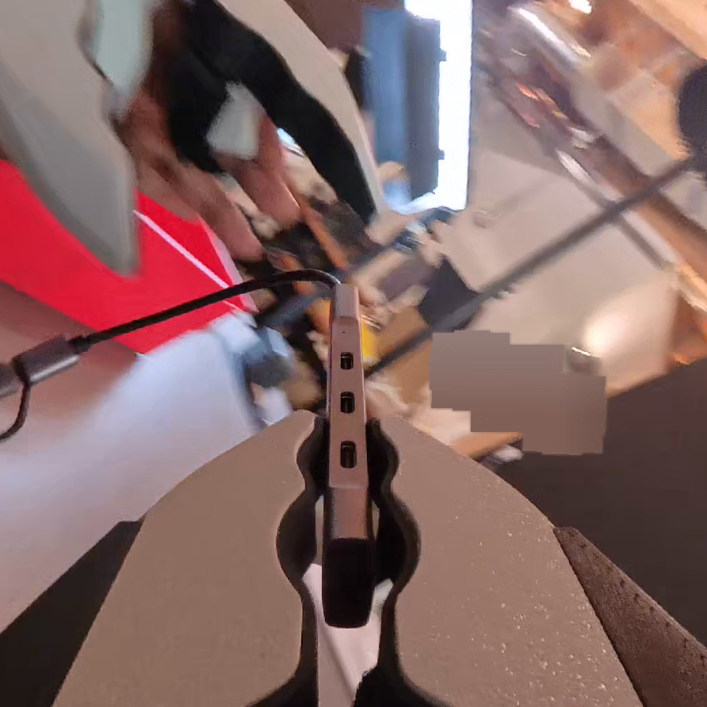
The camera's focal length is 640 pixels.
Which is closest to the camera between the pale table at (82, 483) and the slim grey USB-C hub at (347, 466)? slim grey USB-C hub
Which is closest to the camera between the spot at (647, 441) and the spot at (150, 135)? spot at (150, 135)
Which is closest to the camera between the spot at (174, 386) and the spot at (86, 427)? spot at (86, 427)
Which is closest to the camera between the spot at (1, 4) and the spot at (674, 283)? spot at (1, 4)
Less than 6 cm between the lens and the spot at (330, 540)? no
